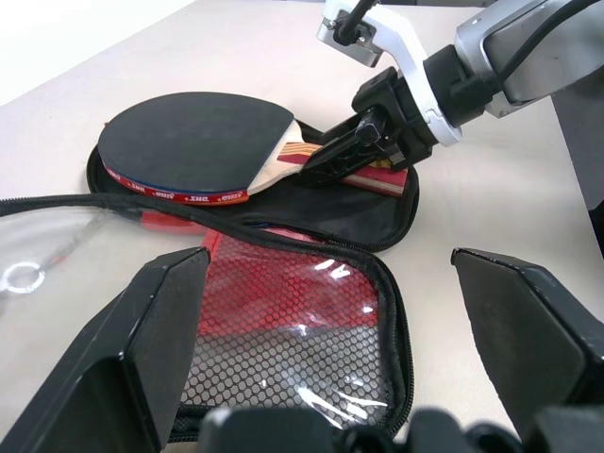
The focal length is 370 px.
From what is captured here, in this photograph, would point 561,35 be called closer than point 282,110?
Yes

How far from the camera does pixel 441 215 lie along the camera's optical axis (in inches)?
10.92

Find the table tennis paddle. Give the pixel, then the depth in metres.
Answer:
[192, 142], 0.289 metres

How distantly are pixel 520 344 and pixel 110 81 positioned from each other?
523 millimetres

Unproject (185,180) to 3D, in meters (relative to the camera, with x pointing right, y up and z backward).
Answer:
(-0.080, 0.033, -0.255)

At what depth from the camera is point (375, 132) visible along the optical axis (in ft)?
0.735

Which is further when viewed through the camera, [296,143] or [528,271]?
[296,143]

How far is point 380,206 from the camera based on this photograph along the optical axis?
0.899ft

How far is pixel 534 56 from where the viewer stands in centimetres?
19.0

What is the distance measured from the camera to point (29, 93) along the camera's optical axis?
0.444 meters

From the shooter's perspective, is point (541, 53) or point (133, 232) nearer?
point (541, 53)

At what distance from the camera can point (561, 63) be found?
0.616 feet

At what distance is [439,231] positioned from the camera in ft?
0.872

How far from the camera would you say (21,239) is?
0.814 ft

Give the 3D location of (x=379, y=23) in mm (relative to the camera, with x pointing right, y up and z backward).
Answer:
(44, 116, -209)

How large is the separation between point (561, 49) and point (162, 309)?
21.9 cm

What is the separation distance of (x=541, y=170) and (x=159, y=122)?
12.80 inches

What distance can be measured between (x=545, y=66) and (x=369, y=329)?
0.165 metres
